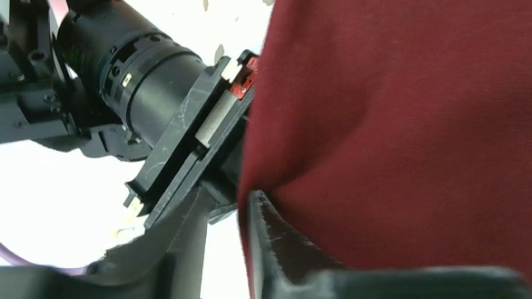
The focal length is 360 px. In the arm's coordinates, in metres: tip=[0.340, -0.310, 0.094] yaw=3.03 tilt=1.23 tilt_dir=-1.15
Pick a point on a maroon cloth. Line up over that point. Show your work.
Maroon cloth: pixel (389, 147)
Spot straight below the gripper: (237, 195)
Offset right in the picture ≈ 0.045 m
Offset up in the picture ≈ 0.020 m
Picture right, in the arm's axes = (cos(yaw), sin(yaw)) = (cos(3.03), sin(3.03)) = (-0.994, 0.111)
Picture up, in the arm's axes = (-sin(yaw), cos(yaw)) = (-0.111, -0.994)
Move = offset right × picture right + offset up × picture up = 0.045 × (-0.994, 0.111) + 0.020 × (-0.111, -0.994) = (-0.047, -0.015) m
New position = tip + move = (0.340, -0.310) + (-0.047, -0.015) = (0.293, -0.325) m
Distance to move = √((-0.047)² + (-0.015)²) = 0.049 m
Lined up before the move (within 0.02 m)? 0.049 ≥ 0.02, so no
